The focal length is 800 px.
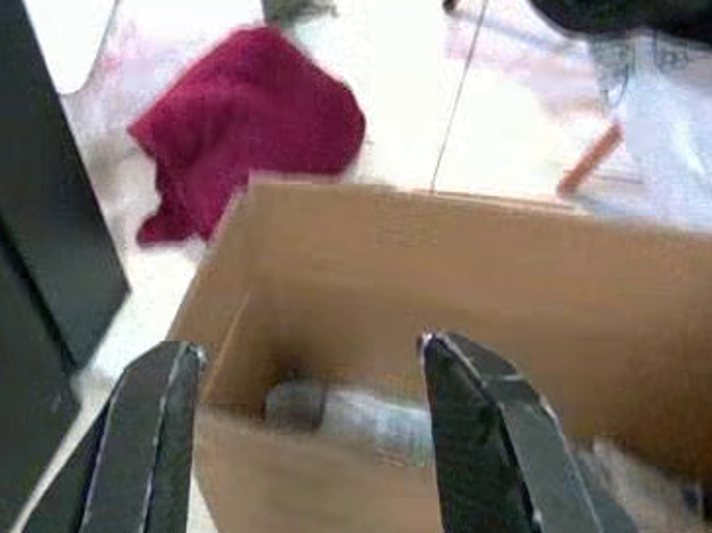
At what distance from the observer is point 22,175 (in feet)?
2.461

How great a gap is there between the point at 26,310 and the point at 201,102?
0.376 metres

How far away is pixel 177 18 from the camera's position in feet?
3.523

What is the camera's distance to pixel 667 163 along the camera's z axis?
33.78 inches

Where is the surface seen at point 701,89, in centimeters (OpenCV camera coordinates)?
(32.6, -16.9, 81.1)

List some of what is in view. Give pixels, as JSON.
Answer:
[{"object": "open cardboard box", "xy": [565, 379]}, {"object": "clear bottle", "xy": [359, 416]}]

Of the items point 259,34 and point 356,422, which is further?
point 259,34

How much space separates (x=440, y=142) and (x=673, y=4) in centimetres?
56.5

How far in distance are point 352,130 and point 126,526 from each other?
111.1cm

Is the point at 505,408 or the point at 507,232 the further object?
the point at 507,232

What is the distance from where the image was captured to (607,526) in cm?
7.5

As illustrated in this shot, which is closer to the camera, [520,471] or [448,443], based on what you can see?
[520,471]

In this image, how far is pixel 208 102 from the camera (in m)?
1.023

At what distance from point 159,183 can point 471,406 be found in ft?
3.521

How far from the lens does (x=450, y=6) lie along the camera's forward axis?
4.700 feet

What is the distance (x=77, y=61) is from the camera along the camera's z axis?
1.011 meters

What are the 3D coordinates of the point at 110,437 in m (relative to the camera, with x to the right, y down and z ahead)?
(-0.025, 0.018, 0.080)

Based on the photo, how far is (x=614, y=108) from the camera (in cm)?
86.7
